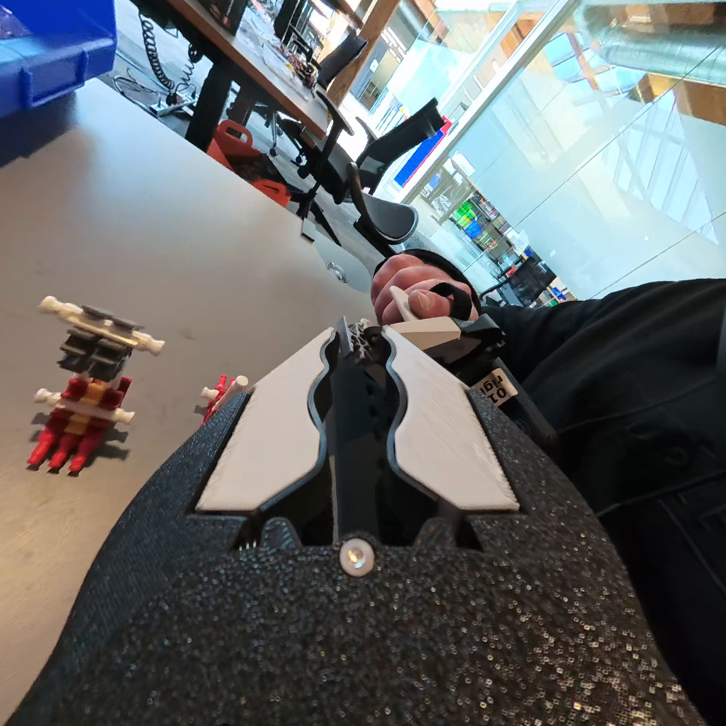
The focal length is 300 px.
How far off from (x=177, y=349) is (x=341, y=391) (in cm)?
11.7

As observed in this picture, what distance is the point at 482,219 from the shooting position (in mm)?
3807

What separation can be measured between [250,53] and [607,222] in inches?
127.51

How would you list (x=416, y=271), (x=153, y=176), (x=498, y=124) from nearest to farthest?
(x=416, y=271)
(x=153, y=176)
(x=498, y=124)

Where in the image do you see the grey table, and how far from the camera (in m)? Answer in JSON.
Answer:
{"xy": [177, 243], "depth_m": 0.241}

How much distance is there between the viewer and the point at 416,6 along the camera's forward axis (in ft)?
14.92

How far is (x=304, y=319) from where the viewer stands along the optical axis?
0.29 m

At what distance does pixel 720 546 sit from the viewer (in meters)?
0.19

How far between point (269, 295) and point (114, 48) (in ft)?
0.79

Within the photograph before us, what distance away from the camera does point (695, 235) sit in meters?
2.43

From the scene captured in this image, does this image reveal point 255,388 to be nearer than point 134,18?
Yes

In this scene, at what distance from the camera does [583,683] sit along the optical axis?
1.53 inches

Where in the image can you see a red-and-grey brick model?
(88,383)

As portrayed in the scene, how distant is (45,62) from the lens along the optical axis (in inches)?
7.37

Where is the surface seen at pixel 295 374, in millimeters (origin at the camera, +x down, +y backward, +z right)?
(4, -102, -22)

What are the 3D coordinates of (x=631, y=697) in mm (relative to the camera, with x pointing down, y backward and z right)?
(42, -38, 33)

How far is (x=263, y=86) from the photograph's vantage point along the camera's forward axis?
3.422 ft

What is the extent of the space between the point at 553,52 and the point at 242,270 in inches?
183.89

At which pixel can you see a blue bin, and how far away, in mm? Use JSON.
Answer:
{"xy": [47, 59], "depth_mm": 188}

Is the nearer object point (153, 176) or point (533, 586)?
point (533, 586)
